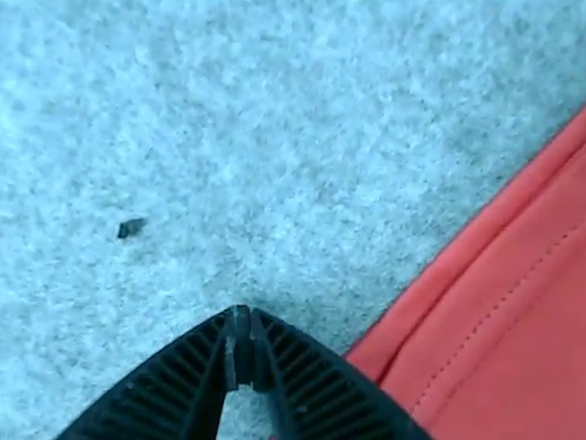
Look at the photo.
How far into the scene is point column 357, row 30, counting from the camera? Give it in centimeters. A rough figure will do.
Around 11 cm
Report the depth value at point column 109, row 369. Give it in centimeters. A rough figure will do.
Around 13 cm
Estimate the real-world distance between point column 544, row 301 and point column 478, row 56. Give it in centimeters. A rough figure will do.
Around 6 cm
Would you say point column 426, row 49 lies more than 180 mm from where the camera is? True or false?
False
